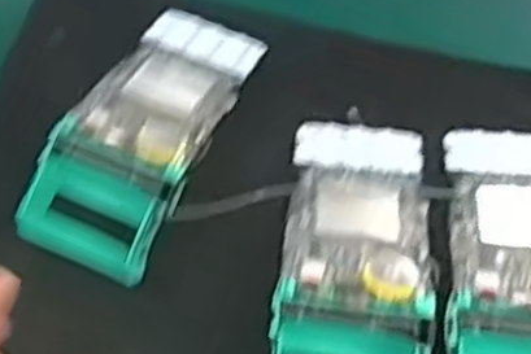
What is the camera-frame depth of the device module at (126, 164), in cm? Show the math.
Edge pixels: (199, 16), (67, 258)
Physical size across the view ≈ 14.7 cm
Size in pixels = √((199 - 67)² + (258 - 16)²) = 276 px
Focal length ≈ 930 px
Depth = focal length · physical size / size in pixels = 930 · 14.7 / 276 = 49.5 cm
